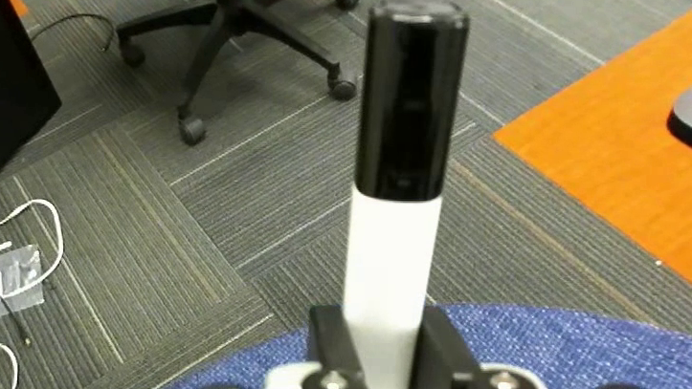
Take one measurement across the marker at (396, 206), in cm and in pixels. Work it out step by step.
Real size ≈ 1.8 cm
Edge pixels: (351, 201), (439, 211)
Size in pixels = sqrt((439 - 351)^2 + (211 - 201)^2) = 89 px
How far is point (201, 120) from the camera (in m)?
1.433
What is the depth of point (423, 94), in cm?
12.8
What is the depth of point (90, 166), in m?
1.446
